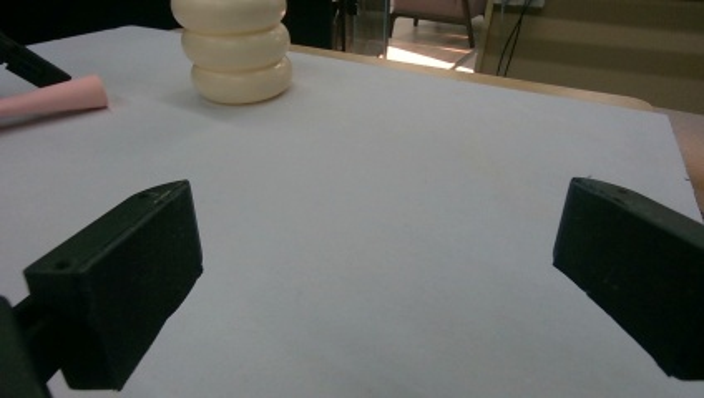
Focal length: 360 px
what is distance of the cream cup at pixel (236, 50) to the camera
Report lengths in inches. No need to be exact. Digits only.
13
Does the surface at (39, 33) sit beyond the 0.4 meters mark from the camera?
yes
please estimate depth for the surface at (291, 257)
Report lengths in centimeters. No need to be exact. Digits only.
19
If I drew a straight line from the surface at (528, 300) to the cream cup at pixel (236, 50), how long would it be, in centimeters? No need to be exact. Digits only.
30
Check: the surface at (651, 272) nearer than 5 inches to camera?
yes
